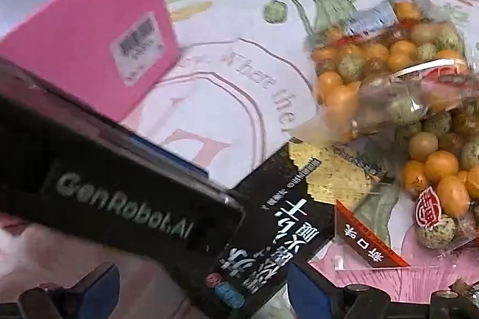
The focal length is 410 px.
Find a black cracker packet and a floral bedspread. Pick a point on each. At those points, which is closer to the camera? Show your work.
Black cracker packet: pixel (286, 208), depth: about 19.8 cm
Floral bedspread: pixel (235, 95), depth: about 28.4 cm
Comparison: 19.8 < 28.4
Answer: black cracker packet
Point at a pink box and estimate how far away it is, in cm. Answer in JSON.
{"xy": [81, 17], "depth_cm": 23.7}
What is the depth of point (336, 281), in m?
0.176
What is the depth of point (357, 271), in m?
0.175
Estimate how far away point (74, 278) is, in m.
0.216
